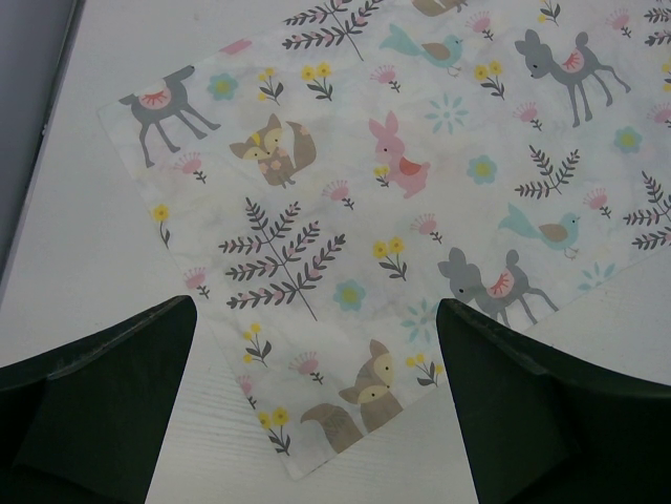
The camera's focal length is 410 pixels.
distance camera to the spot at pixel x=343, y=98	363 millimeters
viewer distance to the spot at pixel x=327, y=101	362 millimeters
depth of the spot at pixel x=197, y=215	344 millimeters
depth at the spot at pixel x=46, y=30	370 millimeters
